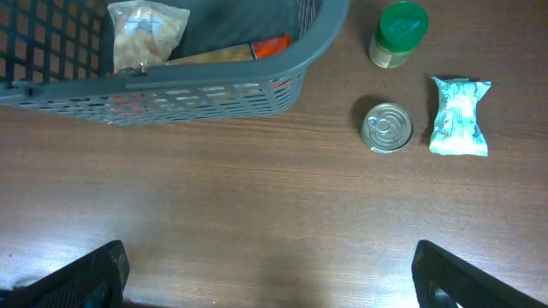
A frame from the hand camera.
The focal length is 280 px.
<question>How far in front of the end effector tip, along its axis, is the green-lidded jar located at column 402, row 26?
[A] 755 mm [B] 1594 mm [C] 169 mm [D] 358 mm</question>
<answer>D</answer>
<question>How far in front of the end effector tip, along its axis, is the small metal can located at column 387, row 127?
[A] 336 mm [B] 157 mm</question>
<answer>A</answer>
<question>How far in front of the end effector tip, along its axis, is the pale green packet located at column 457, row 139?
[A] 316 mm [B] 1265 mm [C] 502 mm [D] 797 mm</question>
<answer>A</answer>
<question>What up/down adjustment of the end effector, in its own frame, centers it on the green-lidded jar located at column 402, row 26?
[A] up: 72 mm [B] down: 72 mm</question>
<answer>A</answer>
<question>What's the left-right separation from the fingertips to the green-lidded jar located at column 402, row 26?
[A] right: 183 mm [B] left: 183 mm</question>
<answer>A</answer>
<question>sideways move needed to align with the pale green packet located at column 457, row 139?
[A] left: 278 mm [B] right: 278 mm</question>
<answer>B</answer>
<question>Is the small metal can located at column 387, row 127 sitting left or right of the fingertips?
[A] left [B] right</question>
<answer>B</answer>
